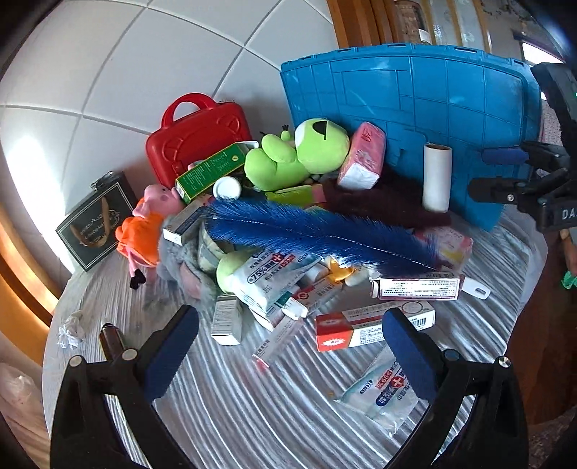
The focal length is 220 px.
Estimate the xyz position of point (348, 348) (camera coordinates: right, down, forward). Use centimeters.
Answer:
(7.0, 11.8, 22.5)

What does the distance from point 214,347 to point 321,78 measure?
520mm

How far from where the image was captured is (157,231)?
14.53 inches

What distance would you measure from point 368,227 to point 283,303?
134 millimetres

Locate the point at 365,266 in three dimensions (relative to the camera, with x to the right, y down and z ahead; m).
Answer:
(0.090, 0.026, 0.244)

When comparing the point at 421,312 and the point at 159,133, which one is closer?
the point at 421,312

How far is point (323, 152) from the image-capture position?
12.98 inches

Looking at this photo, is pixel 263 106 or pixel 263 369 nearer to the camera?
pixel 263 369

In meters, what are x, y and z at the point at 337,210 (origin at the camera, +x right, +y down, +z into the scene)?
(0.070, -0.046, 0.302)

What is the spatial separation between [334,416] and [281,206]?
25.3cm

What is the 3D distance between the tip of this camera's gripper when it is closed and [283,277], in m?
0.126

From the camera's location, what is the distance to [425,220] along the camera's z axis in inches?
10.49

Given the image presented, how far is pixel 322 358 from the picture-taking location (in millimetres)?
223

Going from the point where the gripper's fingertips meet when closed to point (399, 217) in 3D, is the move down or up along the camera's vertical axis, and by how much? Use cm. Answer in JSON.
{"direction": "up", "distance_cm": 7.2}

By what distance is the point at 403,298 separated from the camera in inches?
8.94

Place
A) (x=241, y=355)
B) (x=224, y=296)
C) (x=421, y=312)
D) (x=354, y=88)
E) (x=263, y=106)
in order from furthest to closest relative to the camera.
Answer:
(x=263, y=106)
(x=354, y=88)
(x=224, y=296)
(x=241, y=355)
(x=421, y=312)

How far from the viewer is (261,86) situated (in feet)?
2.179

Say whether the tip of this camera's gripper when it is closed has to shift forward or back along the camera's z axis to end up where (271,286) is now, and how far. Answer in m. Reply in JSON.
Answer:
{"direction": "forward", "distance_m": 0.117}

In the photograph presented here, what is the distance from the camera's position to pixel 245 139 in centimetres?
57.0

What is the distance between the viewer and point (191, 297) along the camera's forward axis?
0.320 meters

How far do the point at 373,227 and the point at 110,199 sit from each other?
2.101 feet

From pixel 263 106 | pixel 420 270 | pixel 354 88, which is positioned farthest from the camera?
pixel 263 106

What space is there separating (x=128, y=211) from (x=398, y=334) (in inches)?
26.65

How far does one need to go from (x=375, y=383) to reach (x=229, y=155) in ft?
1.514

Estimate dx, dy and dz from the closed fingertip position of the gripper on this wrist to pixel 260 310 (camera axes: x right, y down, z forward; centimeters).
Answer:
(-2.9, 3.9, 10.7)

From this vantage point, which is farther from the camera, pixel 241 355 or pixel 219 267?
pixel 219 267

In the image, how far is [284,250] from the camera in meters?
0.279
